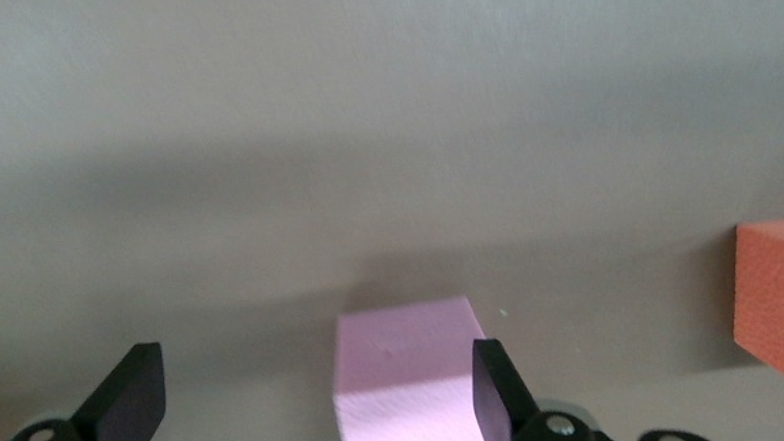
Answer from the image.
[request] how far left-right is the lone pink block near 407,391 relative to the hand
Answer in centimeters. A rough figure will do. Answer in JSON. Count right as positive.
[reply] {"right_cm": 3}
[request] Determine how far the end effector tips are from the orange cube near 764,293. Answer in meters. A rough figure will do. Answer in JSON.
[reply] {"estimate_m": 0.20}
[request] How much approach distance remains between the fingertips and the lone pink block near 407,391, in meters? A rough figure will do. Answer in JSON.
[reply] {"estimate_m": 0.02}
